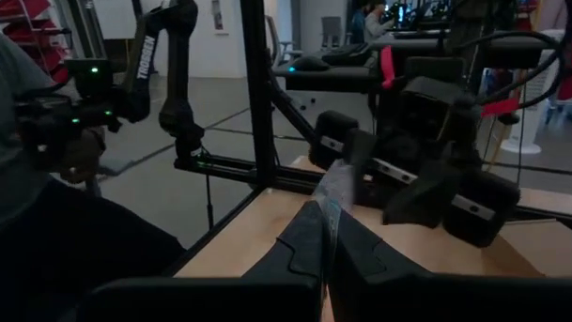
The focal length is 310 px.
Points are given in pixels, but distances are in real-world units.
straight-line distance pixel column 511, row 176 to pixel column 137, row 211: 2.61 metres
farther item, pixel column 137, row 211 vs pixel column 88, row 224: pixel column 137, row 211
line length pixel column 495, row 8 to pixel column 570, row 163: 2.65 metres
